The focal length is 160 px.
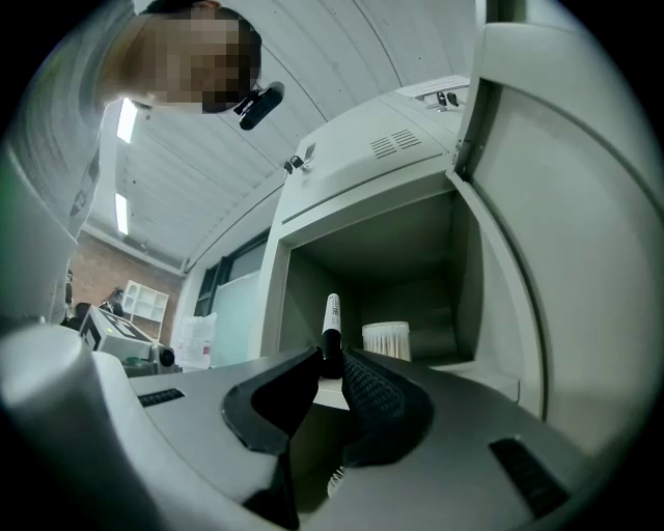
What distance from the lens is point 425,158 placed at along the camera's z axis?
147 millimetres

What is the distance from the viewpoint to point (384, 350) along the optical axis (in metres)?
0.153

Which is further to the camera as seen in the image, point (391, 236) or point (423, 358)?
point (423, 358)

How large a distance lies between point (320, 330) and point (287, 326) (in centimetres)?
9.0

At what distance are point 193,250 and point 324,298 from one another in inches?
148.09

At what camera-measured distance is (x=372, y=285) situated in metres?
0.504

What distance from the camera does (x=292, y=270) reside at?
284 mm

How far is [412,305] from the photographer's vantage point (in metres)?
0.460

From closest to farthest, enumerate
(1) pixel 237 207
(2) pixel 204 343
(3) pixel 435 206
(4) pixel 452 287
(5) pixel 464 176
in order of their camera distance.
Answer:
(5) pixel 464 176 < (3) pixel 435 206 < (4) pixel 452 287 < (2) pixel 204 343 < (1) pixel 237 207

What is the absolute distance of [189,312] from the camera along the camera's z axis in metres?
2.320

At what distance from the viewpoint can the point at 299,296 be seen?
11.39 inches

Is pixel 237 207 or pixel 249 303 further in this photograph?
pixel 237 207

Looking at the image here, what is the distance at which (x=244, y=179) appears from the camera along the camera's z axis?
1.581 meters

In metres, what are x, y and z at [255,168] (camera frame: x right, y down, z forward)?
(-0.855, -1.115, 1.480)

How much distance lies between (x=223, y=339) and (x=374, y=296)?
2.014m

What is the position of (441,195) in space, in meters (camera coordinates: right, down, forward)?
(0.154, -0.103, 0.183)

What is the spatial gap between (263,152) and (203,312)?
2636 mm

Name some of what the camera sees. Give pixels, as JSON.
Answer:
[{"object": "marker", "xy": [330, 316]}]
